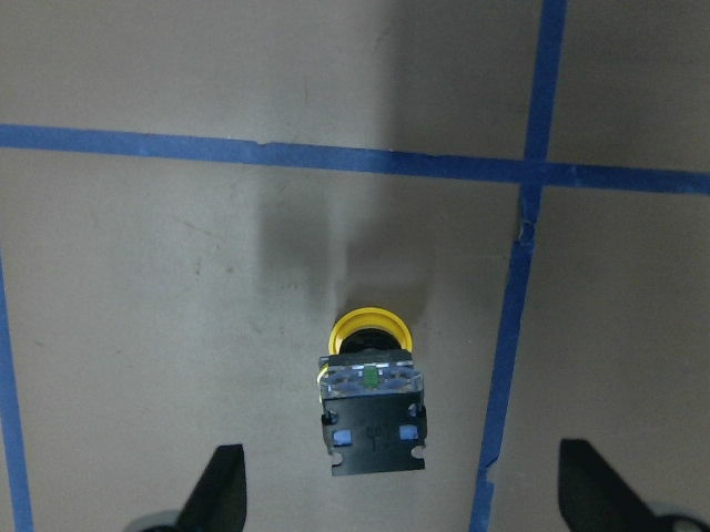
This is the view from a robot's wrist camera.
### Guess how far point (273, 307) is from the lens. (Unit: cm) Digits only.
22.7

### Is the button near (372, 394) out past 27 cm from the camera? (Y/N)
N

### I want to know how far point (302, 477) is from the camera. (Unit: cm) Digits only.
25.3

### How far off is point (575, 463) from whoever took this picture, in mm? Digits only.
123

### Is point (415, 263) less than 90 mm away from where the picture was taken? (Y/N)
N

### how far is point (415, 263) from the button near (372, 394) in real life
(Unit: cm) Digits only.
7.1

